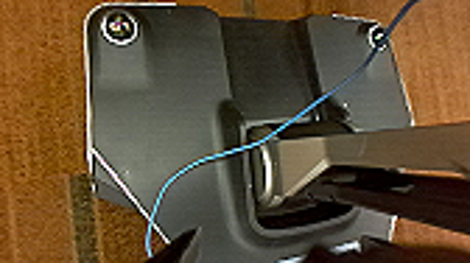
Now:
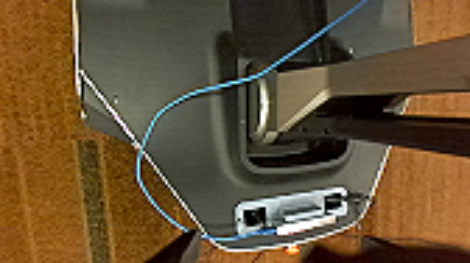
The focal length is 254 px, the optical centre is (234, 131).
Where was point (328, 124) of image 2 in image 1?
[333, 191]
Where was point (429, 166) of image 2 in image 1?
hidden
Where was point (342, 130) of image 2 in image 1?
[347, 197]
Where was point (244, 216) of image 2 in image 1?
out of view
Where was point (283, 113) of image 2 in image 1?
[288, 179]
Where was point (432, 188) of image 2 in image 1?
hidden
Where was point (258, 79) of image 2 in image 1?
[260, 146]
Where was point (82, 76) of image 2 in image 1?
[94, 154]
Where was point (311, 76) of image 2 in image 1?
[310, 146]
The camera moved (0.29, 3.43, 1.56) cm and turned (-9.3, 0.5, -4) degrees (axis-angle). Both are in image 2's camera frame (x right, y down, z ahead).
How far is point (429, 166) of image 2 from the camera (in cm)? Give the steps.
Same point in image 1: hidden, so can't triangulate
Depth ≈ 100.0 cm
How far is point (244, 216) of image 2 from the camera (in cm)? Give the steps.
Same point in image 1: out of view, so can't triangulate
Depth ≈ 39.9 cm
